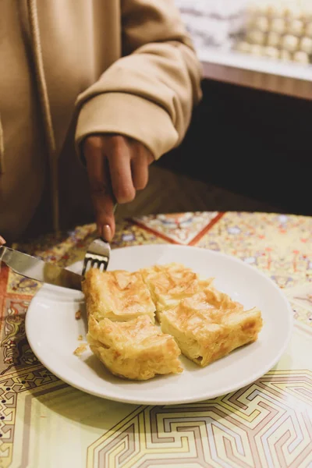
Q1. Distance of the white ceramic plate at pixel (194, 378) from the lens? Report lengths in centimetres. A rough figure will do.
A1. 57 centimetres

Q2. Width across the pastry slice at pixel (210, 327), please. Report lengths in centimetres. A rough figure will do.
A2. 8 centimetres

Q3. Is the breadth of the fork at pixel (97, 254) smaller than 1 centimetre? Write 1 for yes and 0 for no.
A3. 0

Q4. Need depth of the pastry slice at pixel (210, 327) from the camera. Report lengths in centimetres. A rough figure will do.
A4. 59 centimetres

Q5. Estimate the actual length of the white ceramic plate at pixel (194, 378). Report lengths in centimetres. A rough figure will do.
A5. 21 centimetres

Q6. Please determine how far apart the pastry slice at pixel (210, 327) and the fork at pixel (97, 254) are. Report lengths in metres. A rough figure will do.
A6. 0.15 metres

